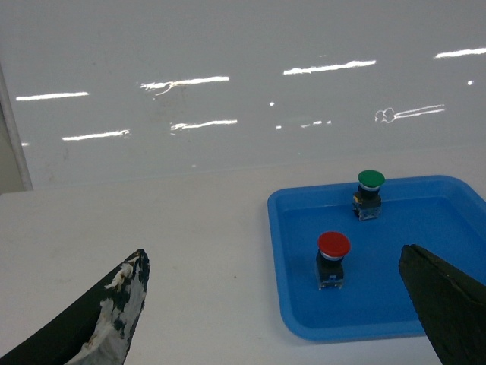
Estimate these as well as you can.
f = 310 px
**Question:** Suppose the red button @ <333, 259> is slid to the right in the camera's view while the gripper stays still. Relative to the gripper, is the red button @ <333, 259> moving toward it or away from it?
**Answer:** Away from it.

**Question:** Hit the red button @ <333, 259> sideways toward the nearest side edge of the frame. Which way is that, left or right?
**Answer:** Right.

